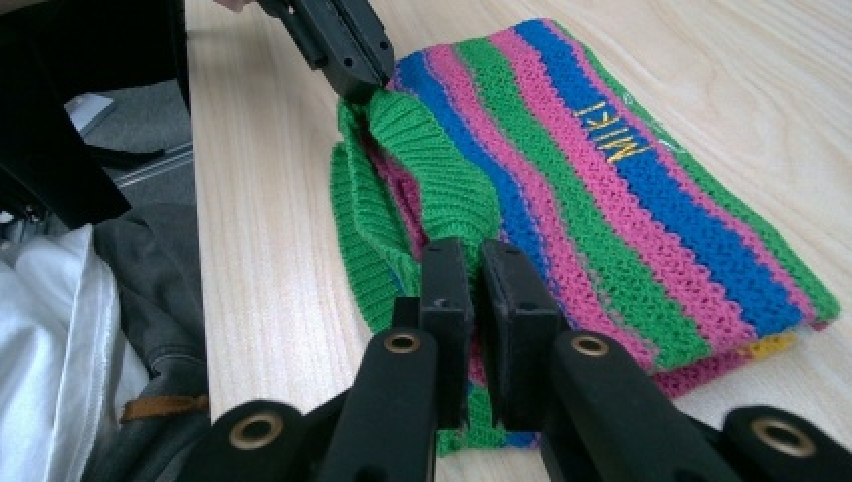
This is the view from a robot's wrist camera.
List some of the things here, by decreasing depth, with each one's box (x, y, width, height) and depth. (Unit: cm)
- dark gray trousers: [84, 205, 127, 277], 32.8 cm
- white cloth: [0, 227, 149, 253], 24.0 cm

